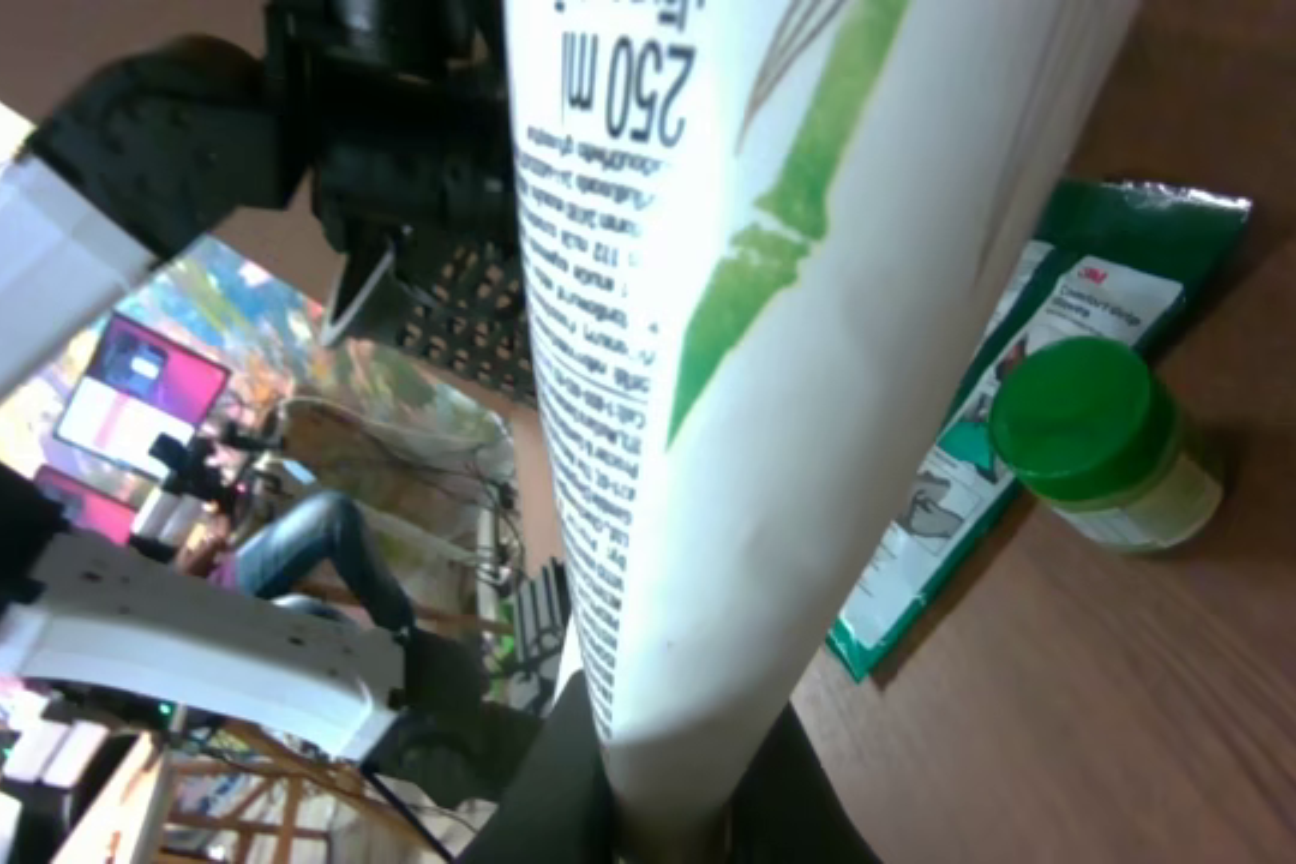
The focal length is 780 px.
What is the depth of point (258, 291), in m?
2.40
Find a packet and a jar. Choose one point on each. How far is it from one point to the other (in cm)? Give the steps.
Packet: pixel (1129, 248), depth ≈ 41.1 cm
Jar: pixel (1095, 442), depth ≈ 29.7 cm
Offset across the image ≈ 13.1 cm
Depth offset = 41.1 - 29.7 = 11.4 cm
Distance = sqrt(offset across the image^2 + depth offset^2) = sqrt(13.1^2 + 11.4^2) = 17.4 cm
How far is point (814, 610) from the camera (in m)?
0.07
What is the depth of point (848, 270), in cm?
5.3
